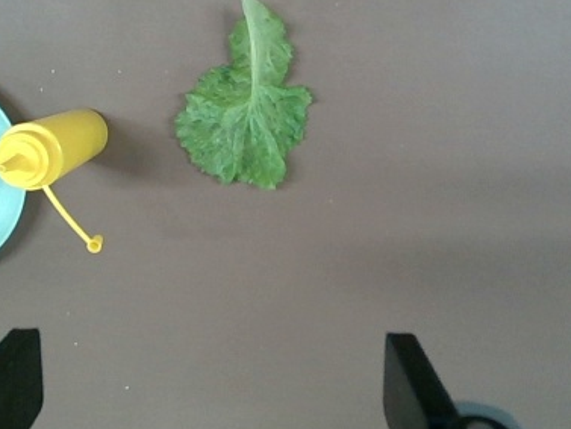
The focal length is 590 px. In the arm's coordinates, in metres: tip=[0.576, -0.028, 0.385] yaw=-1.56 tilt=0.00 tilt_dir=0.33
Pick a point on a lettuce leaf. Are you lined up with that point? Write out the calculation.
Lettuce leaf: at (241, 122)
Spot straight below the gripper: (241, 152)
Gap right in the image ≈ 0.000 m
Gap up in the image ≈ 0.028 m
Image right, in the arm's axes = (cos(yaw), sin(yaw)) = (cos(-1.56), sin(-1.56)) = (0.011, -1.000)
Image up, in the arm's axes = (-sin(yaw), cos(yaw)) = (1.000, 0.011)
Move = gap right · image right + gap up · image up = 0.000 · (0.011, -1.000) + 0.028 · (1.000, 0.011) = (0.028, 0.000) m
New position = tip + move = (0.576, -0.028) + (0.028, 0.000) = (0.604, -0.028) m
Distance to move = √(0.028² + 0.000²) = 0.028 m
Lined up (within 0.02 m)? 0.028 ≥ 0.02, so no
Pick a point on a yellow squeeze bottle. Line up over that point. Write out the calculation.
Yellow squeeze bottle: at (35, 152)
Spot straight below the gripper: (241, 152)
Gap right in the image ≈ -0.135 m
Gap up in the image ≈ 0.023 m
Image right, in the arm's axes = (cos(yaw), sin(yaw)) = (cos(-1.56), sin(-1.56)) = (0.011, -1.000)
Image up, in the arm's axes = (-sin(yaw), cos(yaw)) = (1.000, 0.011)
Move = gap right · image right + gap up · image up = -0.135 · (0.011, -1.000) + 0.023 · (1.000, 0.011) = (0.022, 0.135) m
New position = tip + move = (0.576, -0.028) + (0.022, 0.135) = (0.598, 0.107) m
Distance to move = √(0.022² + 0.135²) = 0.137 m
Lined up before the move (within 0.02 m)? 0.137 ≥ 0.02, so no
